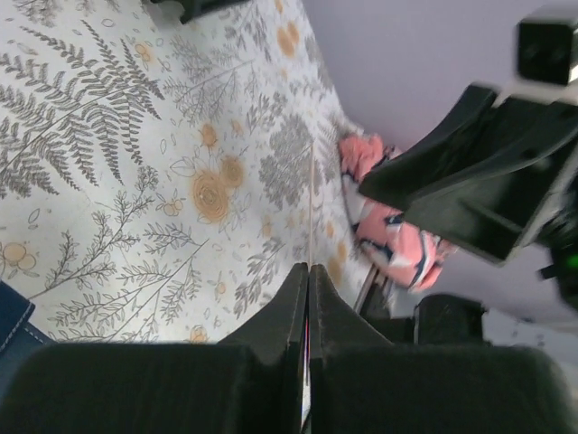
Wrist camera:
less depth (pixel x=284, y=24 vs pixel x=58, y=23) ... pixel x=58, y=23
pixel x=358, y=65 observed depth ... 25 inches
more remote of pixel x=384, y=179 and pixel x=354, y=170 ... pixel x=354, y=170
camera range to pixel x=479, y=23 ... 22 inches
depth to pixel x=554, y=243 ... 11 inches
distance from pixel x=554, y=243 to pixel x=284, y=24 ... 17 inches
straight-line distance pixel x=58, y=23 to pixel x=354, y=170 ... 16 inches
